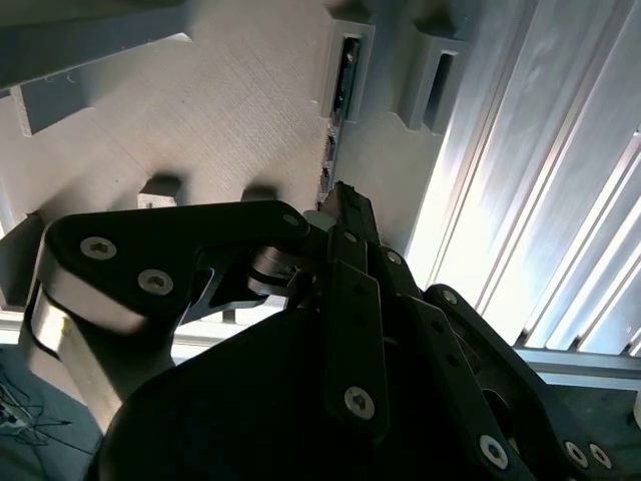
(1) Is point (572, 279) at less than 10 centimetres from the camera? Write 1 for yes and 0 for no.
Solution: 0
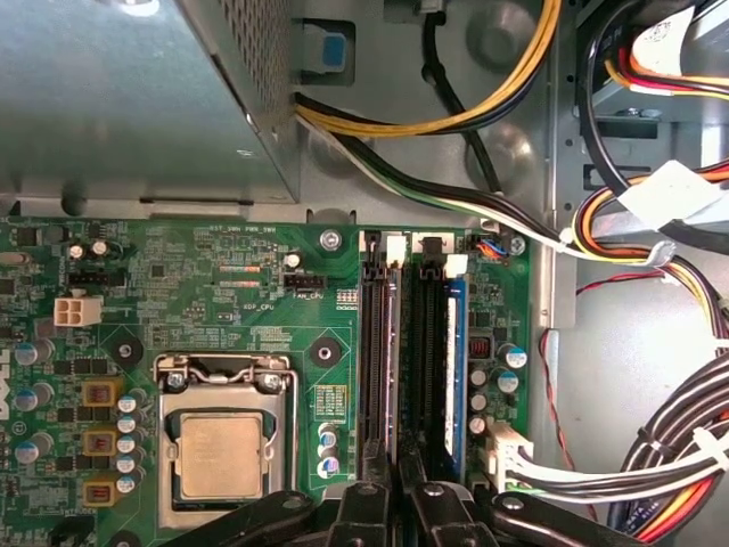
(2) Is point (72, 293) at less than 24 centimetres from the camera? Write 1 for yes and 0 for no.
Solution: 1
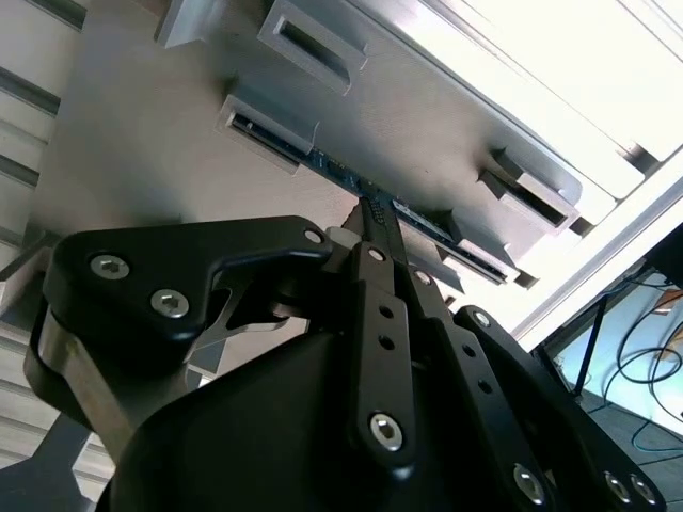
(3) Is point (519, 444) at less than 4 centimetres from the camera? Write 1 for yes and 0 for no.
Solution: 0
